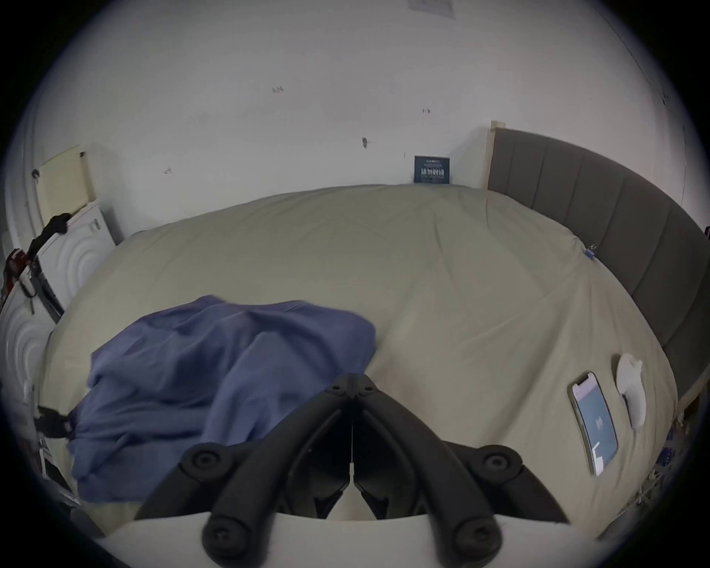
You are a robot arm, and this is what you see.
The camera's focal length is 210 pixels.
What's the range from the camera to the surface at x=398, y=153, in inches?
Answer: 31 in.
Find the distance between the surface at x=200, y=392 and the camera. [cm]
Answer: Estimated at 17 cm.
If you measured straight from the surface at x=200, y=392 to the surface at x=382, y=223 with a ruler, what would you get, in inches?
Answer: 18 in
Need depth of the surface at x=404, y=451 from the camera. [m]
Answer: Estimated at 0.05 m.
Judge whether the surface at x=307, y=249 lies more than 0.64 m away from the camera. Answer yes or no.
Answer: no
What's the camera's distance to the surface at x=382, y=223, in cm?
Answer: That's 47 cm.
